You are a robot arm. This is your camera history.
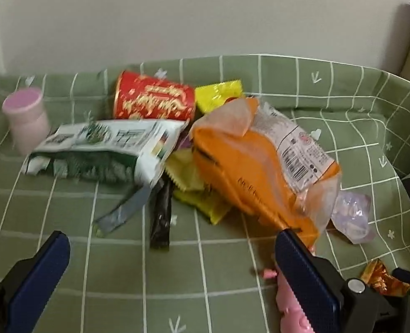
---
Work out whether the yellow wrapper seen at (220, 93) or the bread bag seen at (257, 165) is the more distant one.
the yellow wrapper
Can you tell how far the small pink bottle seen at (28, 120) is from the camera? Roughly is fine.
around 22 cm
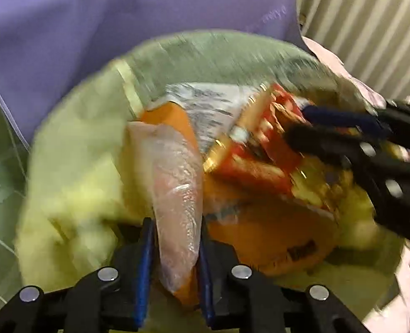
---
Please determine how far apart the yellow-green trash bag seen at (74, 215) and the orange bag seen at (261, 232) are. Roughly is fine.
around 10 cm
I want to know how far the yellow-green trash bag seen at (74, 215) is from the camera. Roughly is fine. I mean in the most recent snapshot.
around 9 cm
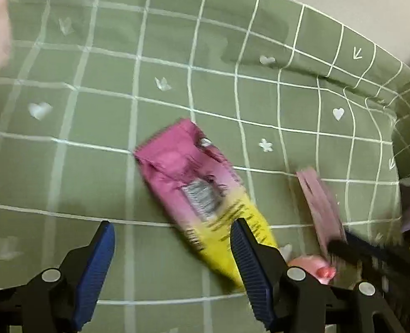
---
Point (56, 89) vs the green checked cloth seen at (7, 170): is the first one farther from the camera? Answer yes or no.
yes
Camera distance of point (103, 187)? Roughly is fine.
around 15 cm
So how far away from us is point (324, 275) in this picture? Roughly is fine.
around 16 cm
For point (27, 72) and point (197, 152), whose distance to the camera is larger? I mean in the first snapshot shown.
point (27, 72)
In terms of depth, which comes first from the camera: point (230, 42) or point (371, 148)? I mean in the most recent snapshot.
point (230, 42)
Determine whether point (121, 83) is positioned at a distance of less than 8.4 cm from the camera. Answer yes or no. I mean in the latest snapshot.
no
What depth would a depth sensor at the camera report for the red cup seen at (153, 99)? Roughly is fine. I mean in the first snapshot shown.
around 25 cm
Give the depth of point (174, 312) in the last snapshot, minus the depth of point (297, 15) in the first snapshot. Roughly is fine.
-13 cm
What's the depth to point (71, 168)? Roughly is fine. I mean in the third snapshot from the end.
around 22 cm
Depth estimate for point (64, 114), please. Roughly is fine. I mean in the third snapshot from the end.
around 29 cm
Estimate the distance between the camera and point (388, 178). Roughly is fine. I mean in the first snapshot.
around 28 cm
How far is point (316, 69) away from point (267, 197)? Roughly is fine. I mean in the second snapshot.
around 11 cm
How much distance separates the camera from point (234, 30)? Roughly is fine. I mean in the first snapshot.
around 28 cm
